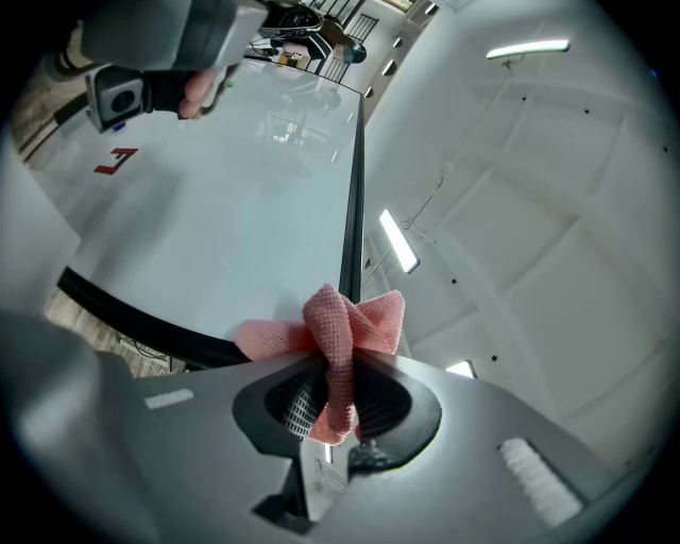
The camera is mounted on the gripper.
(1) Between point <486, 283> and point <462, 226>, which is further from where the shot was taken?
Solution: It's point <462, 226>.
(2) Does the camera see point <386, 243> from a shorter distance than point <255, 298>? (Y/N)
Solution: N.
(3) So how far away from us is point <465, 179> in this picture?
Solution: Somewhere near 2.04 m.
